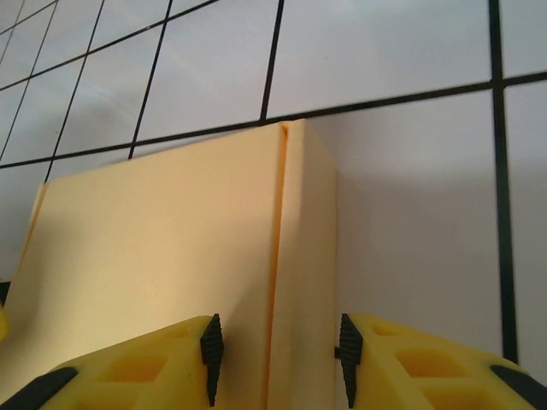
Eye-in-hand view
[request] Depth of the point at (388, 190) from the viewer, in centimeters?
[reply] 12.9
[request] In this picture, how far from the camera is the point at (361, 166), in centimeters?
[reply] 13.7
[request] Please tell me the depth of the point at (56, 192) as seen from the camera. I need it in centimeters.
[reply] 17.0
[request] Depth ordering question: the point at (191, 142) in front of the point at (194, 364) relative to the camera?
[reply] No.
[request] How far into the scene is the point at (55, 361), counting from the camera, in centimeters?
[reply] 13.3
